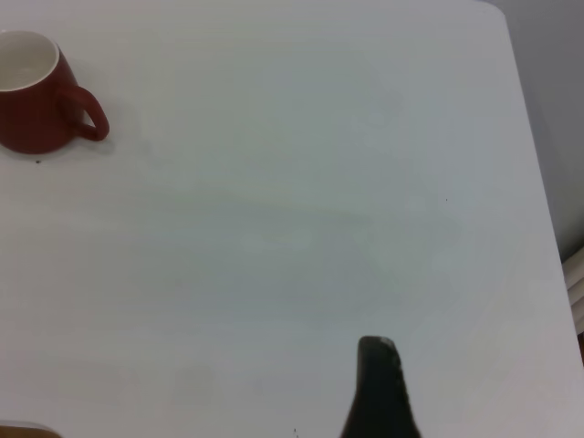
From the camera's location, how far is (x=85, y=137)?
21.69 inches

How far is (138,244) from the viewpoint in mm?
515

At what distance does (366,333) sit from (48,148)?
13.79 inches

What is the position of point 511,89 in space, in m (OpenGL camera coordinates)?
(0.261, 0.156, -0.651)

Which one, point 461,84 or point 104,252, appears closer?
point 104,252

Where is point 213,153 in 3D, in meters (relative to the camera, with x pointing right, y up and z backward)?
(-0.076, 0.072, -0.572)

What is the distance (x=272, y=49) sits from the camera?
651 millimetres

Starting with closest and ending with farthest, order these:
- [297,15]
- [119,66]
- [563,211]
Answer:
1. [119,66]
2. [297,15]
3. [563,211]

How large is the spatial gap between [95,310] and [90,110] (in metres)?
0.181

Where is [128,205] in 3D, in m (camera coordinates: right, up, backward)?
(-0.152, 0.017, -0.534)

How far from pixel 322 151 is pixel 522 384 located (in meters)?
0.289

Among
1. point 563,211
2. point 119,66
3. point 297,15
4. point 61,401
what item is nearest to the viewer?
point 61,401

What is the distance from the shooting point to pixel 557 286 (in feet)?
1.745

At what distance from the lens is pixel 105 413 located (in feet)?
1.449

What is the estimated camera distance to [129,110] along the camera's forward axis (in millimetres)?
589

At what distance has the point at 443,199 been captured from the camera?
56.9 cm

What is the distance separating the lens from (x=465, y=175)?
58.6cm

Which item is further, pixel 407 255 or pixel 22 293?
pixel 407 255

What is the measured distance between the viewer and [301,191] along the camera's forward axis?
55.9cm

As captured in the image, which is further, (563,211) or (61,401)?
(563,211)

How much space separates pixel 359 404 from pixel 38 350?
42.9cm

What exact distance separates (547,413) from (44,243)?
0.463 meters

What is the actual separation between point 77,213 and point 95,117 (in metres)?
0.091
